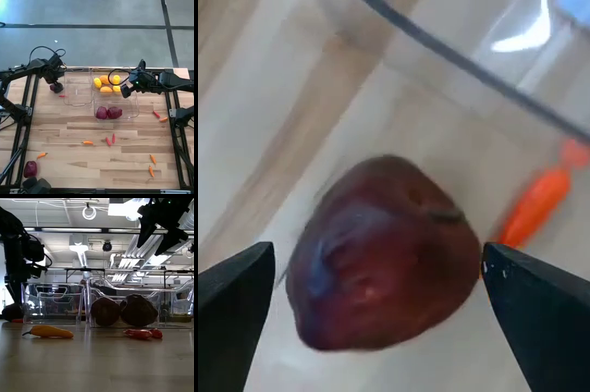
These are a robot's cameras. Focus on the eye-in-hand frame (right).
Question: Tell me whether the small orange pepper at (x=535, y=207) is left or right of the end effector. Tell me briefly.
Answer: Right!

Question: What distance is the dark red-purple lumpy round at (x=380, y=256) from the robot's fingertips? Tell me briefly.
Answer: 0.6 centimeters from the fingertips.

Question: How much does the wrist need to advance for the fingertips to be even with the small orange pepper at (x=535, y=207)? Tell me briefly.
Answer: 4.6 centimeters.

